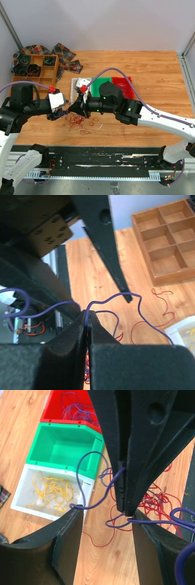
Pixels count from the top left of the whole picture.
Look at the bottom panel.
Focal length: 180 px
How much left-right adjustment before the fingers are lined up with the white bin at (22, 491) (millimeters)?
222 millimeters to the left

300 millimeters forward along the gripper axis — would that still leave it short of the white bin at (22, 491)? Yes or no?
No

